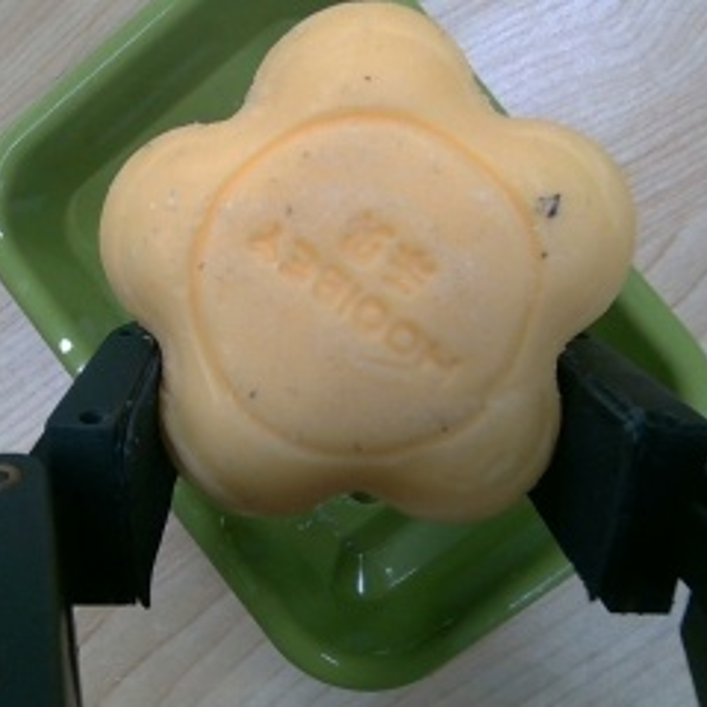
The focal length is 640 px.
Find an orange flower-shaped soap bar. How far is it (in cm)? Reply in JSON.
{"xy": [369, 240], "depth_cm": 6.8}
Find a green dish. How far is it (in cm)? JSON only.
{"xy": [372, 590], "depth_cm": 13.8}
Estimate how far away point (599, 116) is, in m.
0.141
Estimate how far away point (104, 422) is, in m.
0.071
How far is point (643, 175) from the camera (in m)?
0.140
